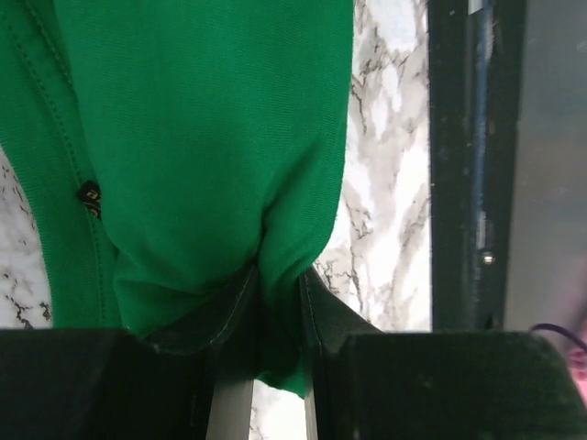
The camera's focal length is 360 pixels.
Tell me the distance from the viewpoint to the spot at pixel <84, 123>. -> Somewhere near 10.1 cm.
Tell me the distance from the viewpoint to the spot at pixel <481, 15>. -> Somewhere near 24.6 cm.
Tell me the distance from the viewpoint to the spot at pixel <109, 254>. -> Somewhere near 12.5 cm.
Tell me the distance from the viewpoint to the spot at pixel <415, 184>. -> Somewhere near 24.1 cm.
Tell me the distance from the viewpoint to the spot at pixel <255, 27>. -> Somewhere near 9.4 cm.
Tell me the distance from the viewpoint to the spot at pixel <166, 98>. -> Somewhere near 9.5 cm.
